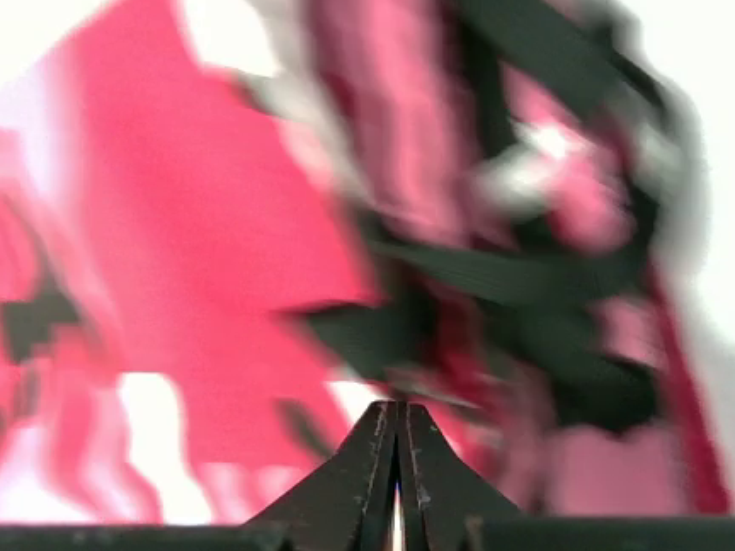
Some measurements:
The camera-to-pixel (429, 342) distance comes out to 16.7 centimeters.
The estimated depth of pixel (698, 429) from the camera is 16.1 centimeters.
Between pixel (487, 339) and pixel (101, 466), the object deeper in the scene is pixel (101, 466).
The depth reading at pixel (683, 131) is 15.4 centimeters.
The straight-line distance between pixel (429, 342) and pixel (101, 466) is 15.7 centimeters.
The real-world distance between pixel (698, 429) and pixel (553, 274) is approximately 5.4 centimeters.
